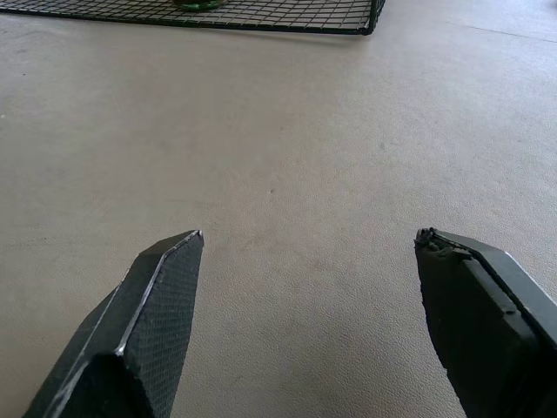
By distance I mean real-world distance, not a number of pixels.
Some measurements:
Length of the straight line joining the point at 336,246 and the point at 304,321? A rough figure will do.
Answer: 3 cm
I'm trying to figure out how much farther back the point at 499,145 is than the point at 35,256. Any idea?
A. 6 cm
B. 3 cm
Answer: B. 3 cm
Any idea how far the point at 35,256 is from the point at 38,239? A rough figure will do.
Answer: 1 cm
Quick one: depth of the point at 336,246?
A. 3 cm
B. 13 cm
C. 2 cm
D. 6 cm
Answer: B. 13 cm
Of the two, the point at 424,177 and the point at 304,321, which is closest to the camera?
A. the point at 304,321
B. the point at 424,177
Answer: A. the point at 304,321
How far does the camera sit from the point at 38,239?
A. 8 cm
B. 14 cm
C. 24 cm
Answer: B. 14 cm
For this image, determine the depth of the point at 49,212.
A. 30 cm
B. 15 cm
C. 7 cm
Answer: B. 15 cm
